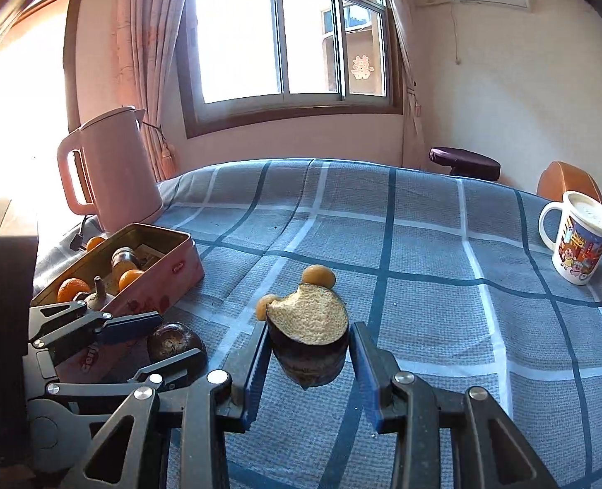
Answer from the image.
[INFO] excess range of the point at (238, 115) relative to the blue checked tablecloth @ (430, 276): 0.922 m
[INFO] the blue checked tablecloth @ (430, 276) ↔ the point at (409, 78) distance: 2.290 m
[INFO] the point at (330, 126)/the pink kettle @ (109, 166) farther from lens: the point at (330, 126)
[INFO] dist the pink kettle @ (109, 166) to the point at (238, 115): 0.970 m
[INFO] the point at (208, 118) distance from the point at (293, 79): 0.632 m
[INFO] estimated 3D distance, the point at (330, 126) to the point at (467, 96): 1.414 m
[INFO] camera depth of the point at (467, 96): 1.629 m
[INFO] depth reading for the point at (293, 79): 1.359 m
